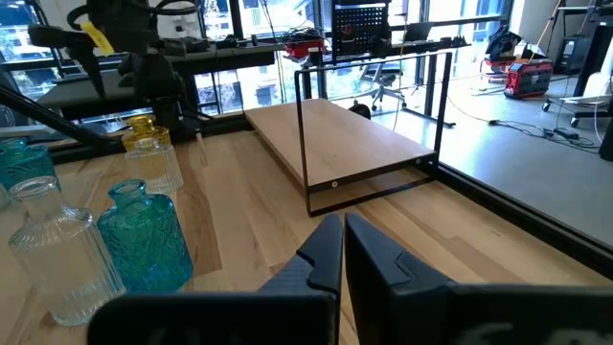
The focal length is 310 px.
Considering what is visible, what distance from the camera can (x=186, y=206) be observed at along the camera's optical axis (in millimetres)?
441

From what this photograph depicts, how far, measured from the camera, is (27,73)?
294.0 cm

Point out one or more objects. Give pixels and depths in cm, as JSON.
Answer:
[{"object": "shelf", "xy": [335, 135], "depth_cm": 53.0}]

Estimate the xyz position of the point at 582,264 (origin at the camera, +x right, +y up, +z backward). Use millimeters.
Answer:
(258, -88, -293)

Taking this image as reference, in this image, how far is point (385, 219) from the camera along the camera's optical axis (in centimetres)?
38.1

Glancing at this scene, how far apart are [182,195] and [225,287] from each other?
21.9cm

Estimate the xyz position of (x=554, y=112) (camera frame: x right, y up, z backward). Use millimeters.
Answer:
(2545, 641, -3239)

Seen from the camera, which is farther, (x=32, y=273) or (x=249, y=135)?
(x=249, y=135)

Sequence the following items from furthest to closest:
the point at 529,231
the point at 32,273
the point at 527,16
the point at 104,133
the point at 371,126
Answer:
1. the point at 527,16
2. the point at 104,133
3. the point at 371,126
4. the point at 529,231
5. the point at 32,273

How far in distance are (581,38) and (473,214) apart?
573.9 cm

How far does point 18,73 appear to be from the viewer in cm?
292.3

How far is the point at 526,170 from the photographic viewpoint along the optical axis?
2.231 meters

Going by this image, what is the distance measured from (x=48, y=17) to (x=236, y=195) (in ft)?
9.543

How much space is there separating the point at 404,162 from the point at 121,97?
912mm

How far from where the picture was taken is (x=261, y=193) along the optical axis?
1.522 feet

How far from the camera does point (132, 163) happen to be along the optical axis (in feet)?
1.502

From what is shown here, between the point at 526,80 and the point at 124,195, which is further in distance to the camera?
the point at 526,80

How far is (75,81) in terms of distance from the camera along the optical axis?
115.5cm
